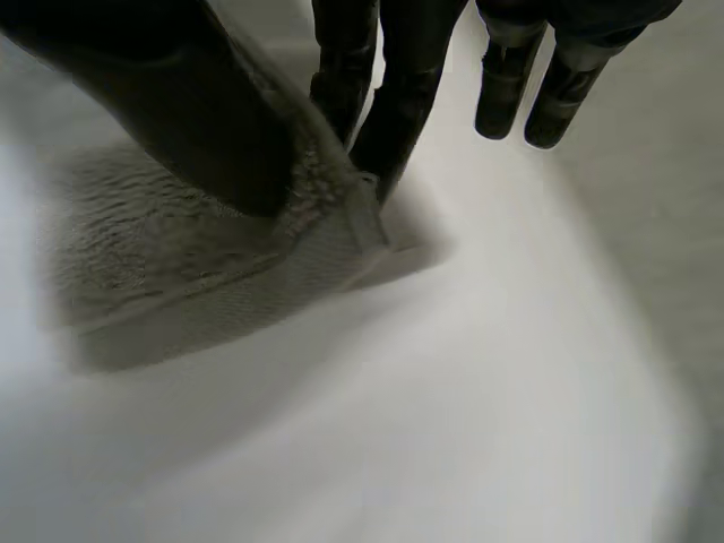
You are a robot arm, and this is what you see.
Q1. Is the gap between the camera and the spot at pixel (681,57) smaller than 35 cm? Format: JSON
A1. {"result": false}

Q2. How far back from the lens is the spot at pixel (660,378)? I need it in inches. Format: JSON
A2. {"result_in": 20.4}

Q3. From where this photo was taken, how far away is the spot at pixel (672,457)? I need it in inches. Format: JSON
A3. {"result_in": 18.0}

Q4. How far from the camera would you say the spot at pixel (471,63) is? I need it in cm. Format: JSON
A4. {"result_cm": 57.1}

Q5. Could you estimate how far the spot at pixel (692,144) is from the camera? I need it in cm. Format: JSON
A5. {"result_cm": 50.0}

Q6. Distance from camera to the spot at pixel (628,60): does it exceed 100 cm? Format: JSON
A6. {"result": false}

